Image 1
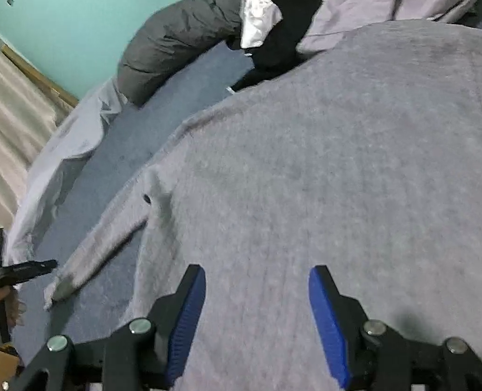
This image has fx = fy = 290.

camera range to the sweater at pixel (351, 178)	24.2 centimetres.
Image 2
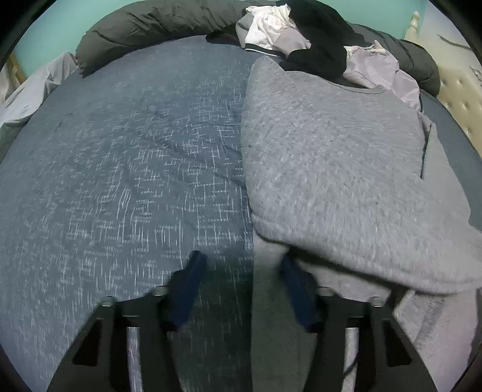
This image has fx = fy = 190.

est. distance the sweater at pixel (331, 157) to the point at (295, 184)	5.8 centimetres.
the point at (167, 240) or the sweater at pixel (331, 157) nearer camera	The point at (167, 240).
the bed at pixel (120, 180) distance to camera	15.5 centimetres.
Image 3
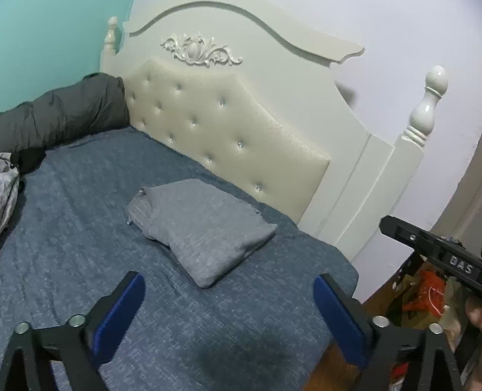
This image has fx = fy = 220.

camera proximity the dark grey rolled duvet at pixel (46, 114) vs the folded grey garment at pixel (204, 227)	The folded grey garment.
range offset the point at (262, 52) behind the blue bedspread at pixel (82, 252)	12.4 centimetres.
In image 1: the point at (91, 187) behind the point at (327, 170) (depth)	54.9 centimetres.
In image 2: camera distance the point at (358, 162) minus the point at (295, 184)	3.1 centimetres.
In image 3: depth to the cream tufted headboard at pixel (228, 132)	65.9 centimetres.
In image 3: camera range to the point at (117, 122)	84.0 centimetres.
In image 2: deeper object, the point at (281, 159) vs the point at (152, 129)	The point at (152, 129).
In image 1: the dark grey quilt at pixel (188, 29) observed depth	81.6 centimetres.
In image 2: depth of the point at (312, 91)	22.9 centimetres.
